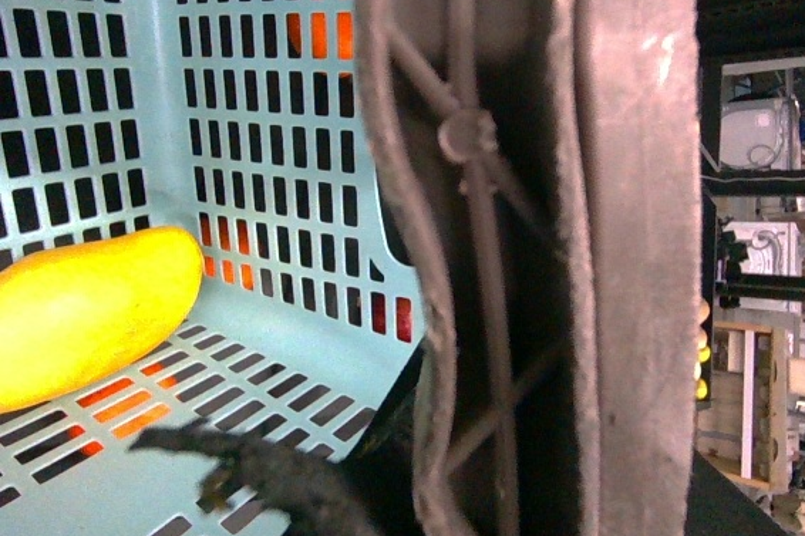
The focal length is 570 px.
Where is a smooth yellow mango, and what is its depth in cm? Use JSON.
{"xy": [86, 312], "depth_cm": 25.5}
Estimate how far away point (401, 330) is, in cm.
28.6
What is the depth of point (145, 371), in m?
0.28
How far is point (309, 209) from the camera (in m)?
0.29
